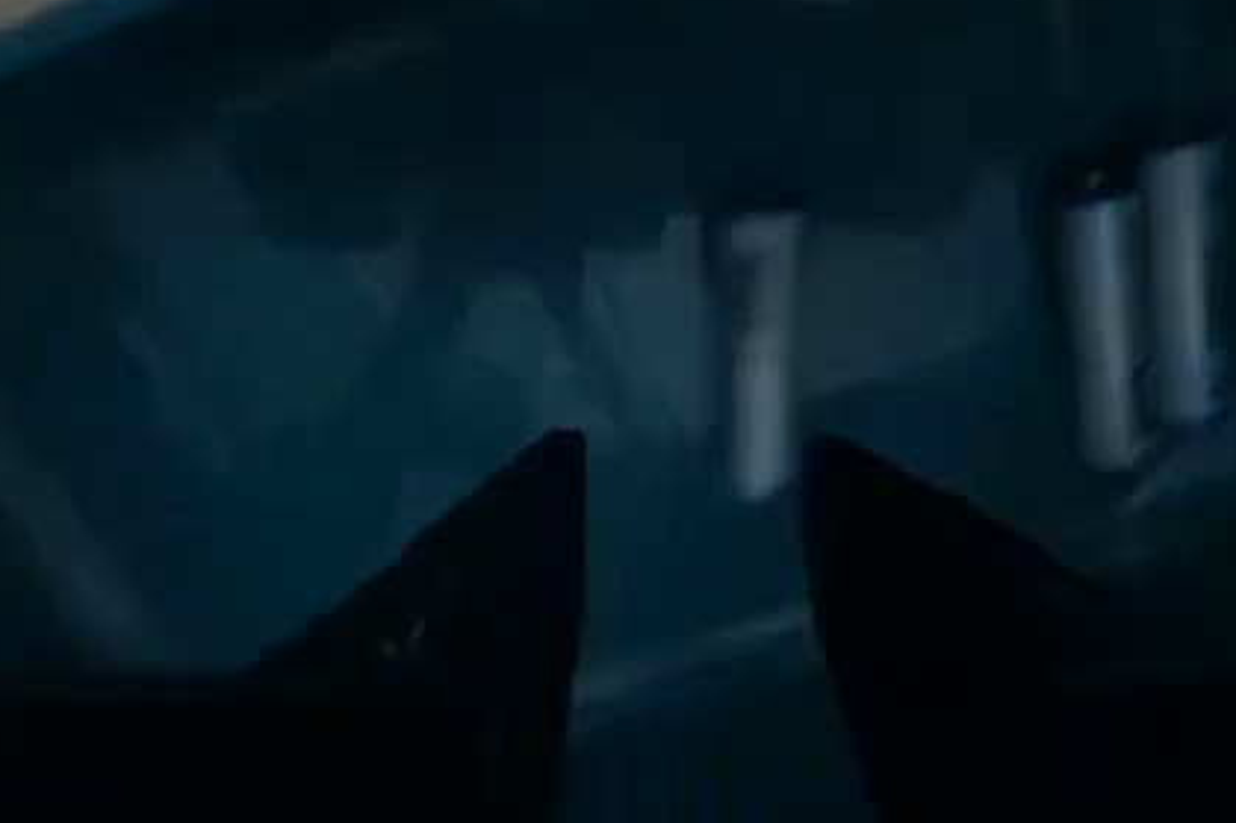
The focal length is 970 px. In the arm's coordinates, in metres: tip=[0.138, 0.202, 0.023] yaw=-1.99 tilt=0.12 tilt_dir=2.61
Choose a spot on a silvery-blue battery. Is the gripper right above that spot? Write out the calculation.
Silvery-blue battery: at (1098, 196)
Spot straight below the gripper: (676, 340)
Error right in the image ≈ 0.053 m
Error up in the image ≈ 0.023 m
Image right, in the arm's axes = (cos(yaw), sin(yaw)) = (cos(-1.99), sin(-1.99)) = (-0.407, -0.913)
Image up, in the arm's axes = (-sin(yaw), cos(yaw)) = (0.913, -0.407)
Move = error right * image right + error up * image up = 0.053 * (-0.407, -0.913) + 0.023 * (0.913, -0.407) = (-0.001, -0.058) m
Goal = tip + move = (0.138, 0.202) + (-0.001, -0.058) = (0.137, 0.144) m
Distance to move = sqrt((-0.001)^2 + (-0.058)^2) = 0.058 m
Lined up (within 0.02 m)? 0.058 >= 0.02, so no
